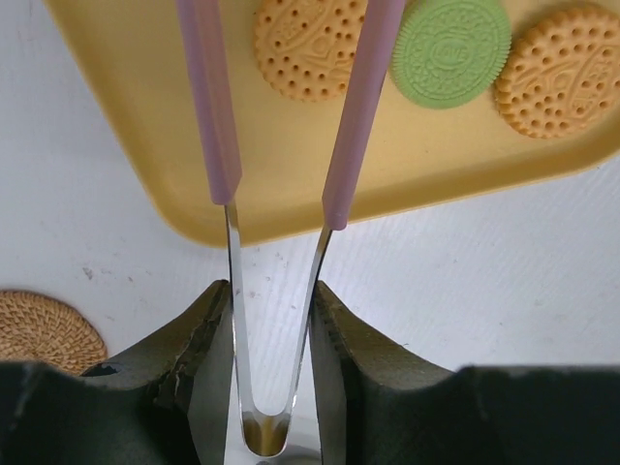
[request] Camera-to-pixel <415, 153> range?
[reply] Roughly 20.1 cm
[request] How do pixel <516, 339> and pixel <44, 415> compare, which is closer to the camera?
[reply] Pixel <44, 415>
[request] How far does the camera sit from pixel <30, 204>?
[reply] Roughly 21.3 cm
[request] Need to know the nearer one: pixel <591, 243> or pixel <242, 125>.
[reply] Pixel <242, 125>
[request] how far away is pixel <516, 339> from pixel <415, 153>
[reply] Roughly 15.6 cm
